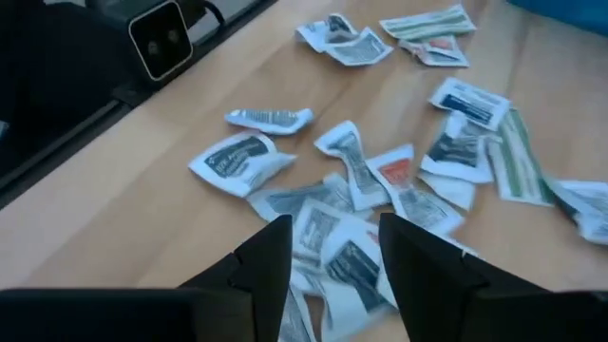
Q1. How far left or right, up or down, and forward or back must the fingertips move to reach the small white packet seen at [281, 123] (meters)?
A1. 0.027 metres left / 0.014 metres up / 0.109 metres forward.

